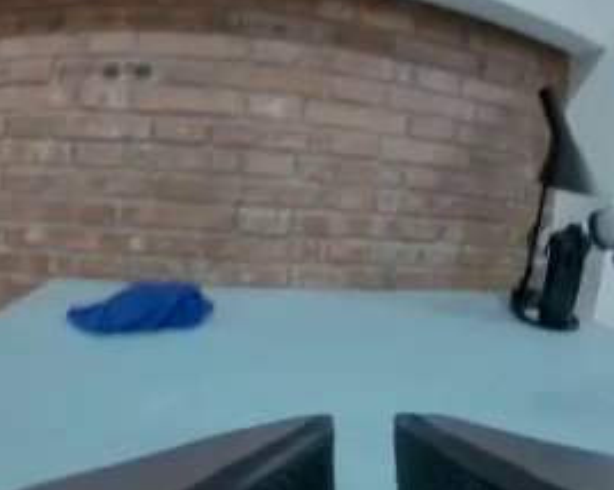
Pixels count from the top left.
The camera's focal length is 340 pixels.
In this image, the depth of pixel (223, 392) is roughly 15.5 in.
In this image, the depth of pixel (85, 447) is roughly 11.1 in.
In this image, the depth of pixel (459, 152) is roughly 30.1 in.
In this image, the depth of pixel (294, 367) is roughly 18.0 in.
